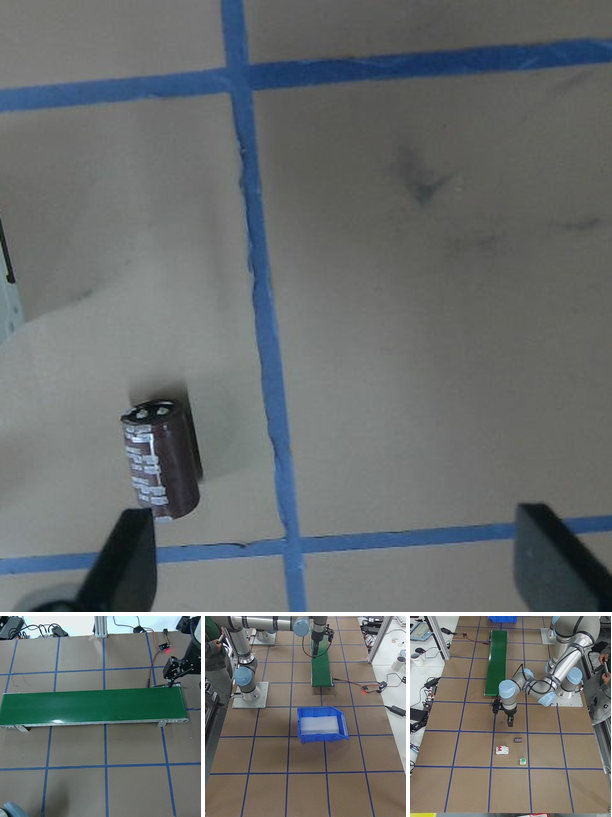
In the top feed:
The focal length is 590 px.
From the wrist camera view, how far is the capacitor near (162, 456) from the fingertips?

About 13.4 cm from the capacitor near (162, 456).

